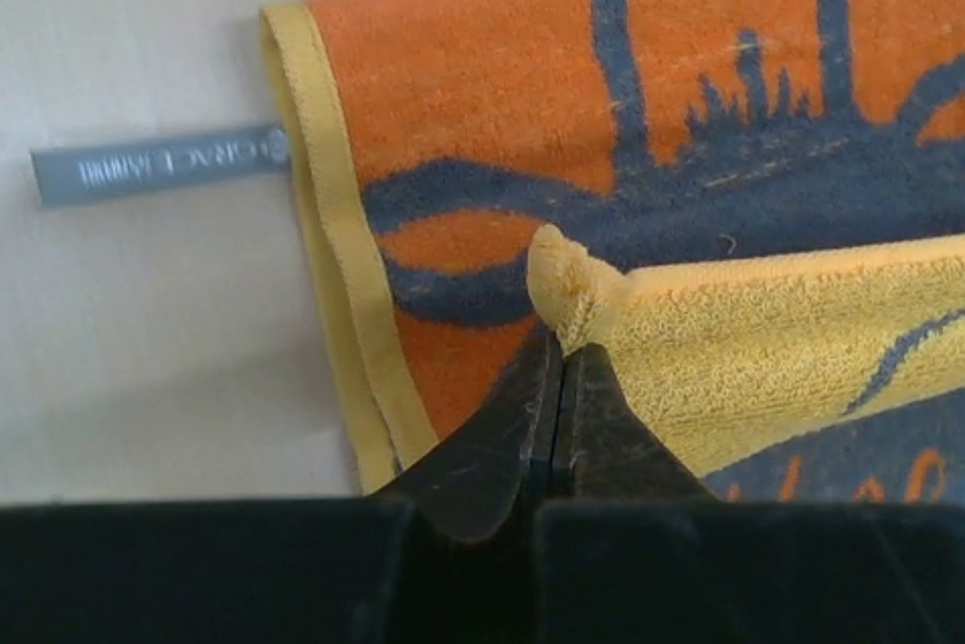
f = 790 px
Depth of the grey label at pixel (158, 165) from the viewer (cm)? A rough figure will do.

18 centimeters

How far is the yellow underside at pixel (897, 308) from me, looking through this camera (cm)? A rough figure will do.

18 centimeters

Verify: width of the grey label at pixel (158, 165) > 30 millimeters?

no

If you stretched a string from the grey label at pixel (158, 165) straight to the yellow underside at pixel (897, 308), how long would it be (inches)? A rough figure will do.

7 inches

